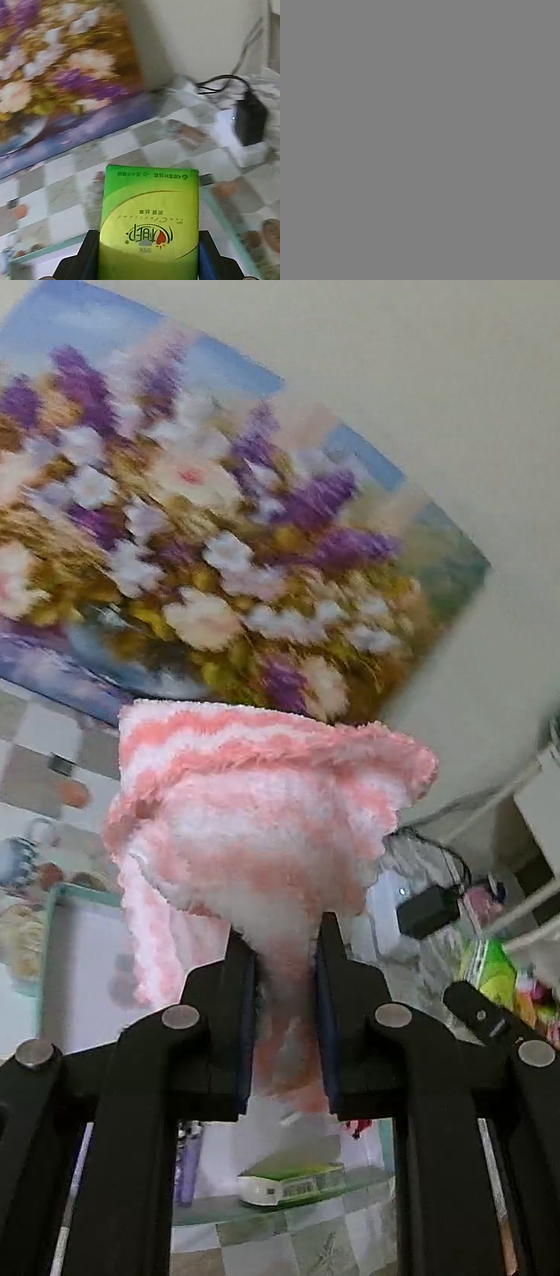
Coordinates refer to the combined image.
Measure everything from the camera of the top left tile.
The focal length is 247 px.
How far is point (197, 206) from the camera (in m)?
0.112
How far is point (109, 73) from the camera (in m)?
0.424
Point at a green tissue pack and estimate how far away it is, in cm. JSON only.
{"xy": [149, 230], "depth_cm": 10.6}
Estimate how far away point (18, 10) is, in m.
0.315
